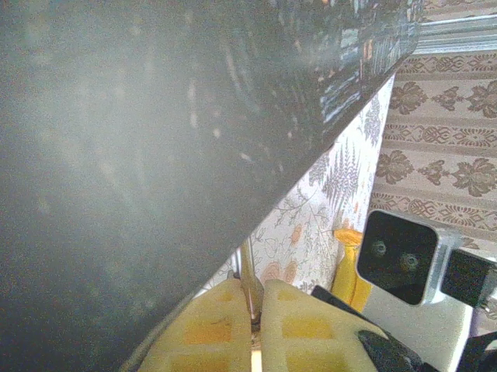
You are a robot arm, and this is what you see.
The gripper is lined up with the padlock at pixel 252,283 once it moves 0.001 meters left and 0.011 meters up.
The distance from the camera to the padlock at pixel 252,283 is 0.084 meters.
